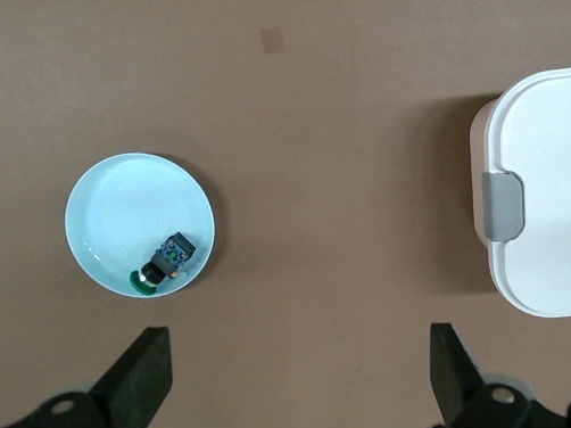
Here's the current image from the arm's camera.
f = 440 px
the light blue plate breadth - 186 millimetres
